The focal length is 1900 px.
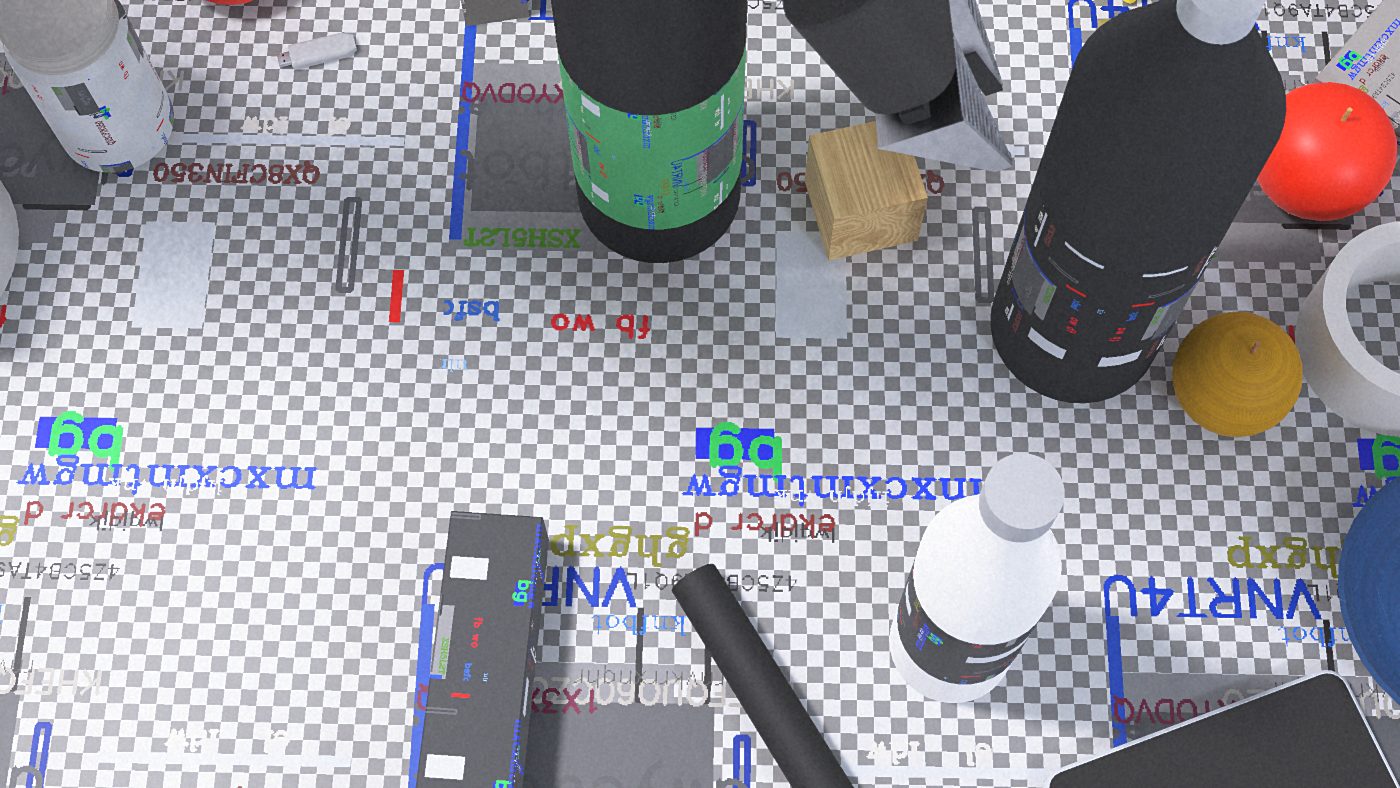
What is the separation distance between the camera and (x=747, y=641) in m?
0.902

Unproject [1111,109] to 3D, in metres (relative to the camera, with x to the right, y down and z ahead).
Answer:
(0.163, -0.113, 0.752)

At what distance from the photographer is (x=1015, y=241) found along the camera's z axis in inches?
35.86

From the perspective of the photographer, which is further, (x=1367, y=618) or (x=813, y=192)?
(x=813, y=192)

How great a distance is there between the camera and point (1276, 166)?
0.971m

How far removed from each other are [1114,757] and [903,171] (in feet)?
1.010

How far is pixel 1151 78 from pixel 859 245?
11.03 inches

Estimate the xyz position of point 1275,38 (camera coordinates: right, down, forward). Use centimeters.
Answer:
(31.9, -19.7, 105.3)

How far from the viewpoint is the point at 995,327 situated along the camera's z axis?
976 millimetres

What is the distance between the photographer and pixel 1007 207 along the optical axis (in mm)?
1014

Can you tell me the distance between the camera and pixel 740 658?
899 mm

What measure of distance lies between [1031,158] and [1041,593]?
0.325 m

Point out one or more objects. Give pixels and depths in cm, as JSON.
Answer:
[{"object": "cube", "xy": [862, 192], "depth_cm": 96.3}]

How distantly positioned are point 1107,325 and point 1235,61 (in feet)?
0.612

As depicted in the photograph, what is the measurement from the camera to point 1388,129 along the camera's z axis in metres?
0.965

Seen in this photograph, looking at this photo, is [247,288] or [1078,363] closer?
[1078,363]

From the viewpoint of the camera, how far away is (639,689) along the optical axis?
91.9cm
